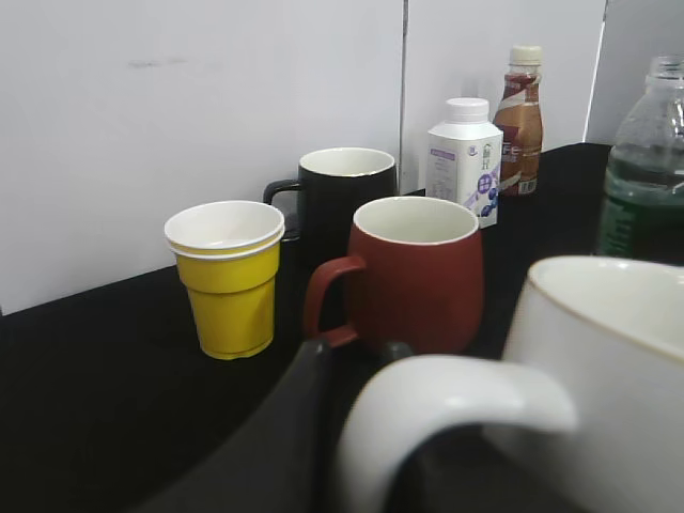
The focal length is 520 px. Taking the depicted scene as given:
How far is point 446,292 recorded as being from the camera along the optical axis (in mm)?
301

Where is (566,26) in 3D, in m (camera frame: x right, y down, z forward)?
(0.311, -0.295, 0.735)

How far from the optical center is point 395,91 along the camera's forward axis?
1.847 ft

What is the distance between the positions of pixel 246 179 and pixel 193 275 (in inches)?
7.33

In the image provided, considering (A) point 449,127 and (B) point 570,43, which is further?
(B) point 570,43

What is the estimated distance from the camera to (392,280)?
299mm

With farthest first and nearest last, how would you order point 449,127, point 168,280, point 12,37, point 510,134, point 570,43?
point 570,43, point 510,134, point 449,127, point 168,280, point 12,37

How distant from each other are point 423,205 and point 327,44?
0.717 feet

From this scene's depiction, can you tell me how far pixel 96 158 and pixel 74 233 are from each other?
0.059 metres

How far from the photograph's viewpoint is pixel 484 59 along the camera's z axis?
64.0 cm

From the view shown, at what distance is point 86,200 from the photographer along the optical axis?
0.398 m

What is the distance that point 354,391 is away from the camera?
300 mm

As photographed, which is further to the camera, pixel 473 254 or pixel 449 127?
pixel 449 127

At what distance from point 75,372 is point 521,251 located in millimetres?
362

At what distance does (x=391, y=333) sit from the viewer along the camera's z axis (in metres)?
0.312

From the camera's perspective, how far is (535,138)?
57.7 centimetres

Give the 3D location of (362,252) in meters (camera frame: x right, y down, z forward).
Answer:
(0.012, 0.008, 0.307)

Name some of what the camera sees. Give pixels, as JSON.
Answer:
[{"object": "handle", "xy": [449, 401]}]
